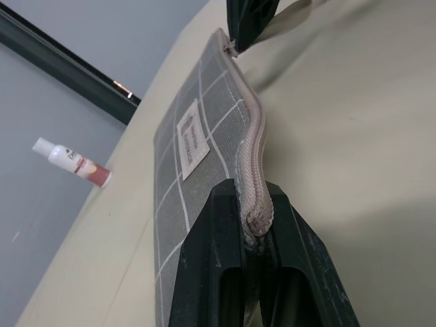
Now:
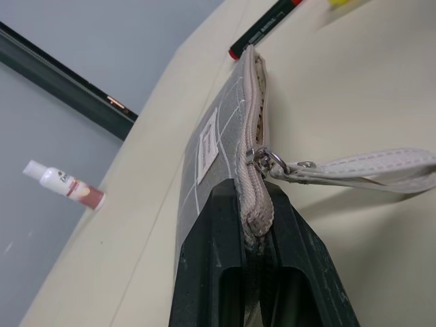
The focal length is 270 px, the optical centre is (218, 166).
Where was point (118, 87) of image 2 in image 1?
[121, 72]
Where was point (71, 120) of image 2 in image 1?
[76, 105]
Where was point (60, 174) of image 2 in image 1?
[68, 151]
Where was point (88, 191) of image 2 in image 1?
[95, 168]
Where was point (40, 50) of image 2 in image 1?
[44, 34]
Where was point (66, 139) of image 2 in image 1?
[71, 123]
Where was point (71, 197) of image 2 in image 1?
[78, 174]
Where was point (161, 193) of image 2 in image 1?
hidden
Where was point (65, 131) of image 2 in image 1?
[70, 115]
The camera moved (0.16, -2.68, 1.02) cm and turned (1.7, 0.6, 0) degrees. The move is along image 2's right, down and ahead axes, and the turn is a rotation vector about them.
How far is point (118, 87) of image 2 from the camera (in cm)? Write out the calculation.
Match in image 1: (121, 72)
Lens distortion: small
Corrected for the turn = (121, 72) rotated by (-1.7, -0.6, 0) degrees = (119, 81)
Parallax in y = 81 − 87 = -6 px, too small to triangulate
Estimated depth ≈ 88.5 cm
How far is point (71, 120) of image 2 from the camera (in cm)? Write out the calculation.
Match in image 1: (76, 105)
Lens distortion: small
Corrected for the turn = (76, 105) rotated by (-1.7, -0.6, 0) degrees = (73, 113)
Parallax in y = 113 − 120 = -7 px, too small to triangulate
Estimated depth ≈ 84.1 cm
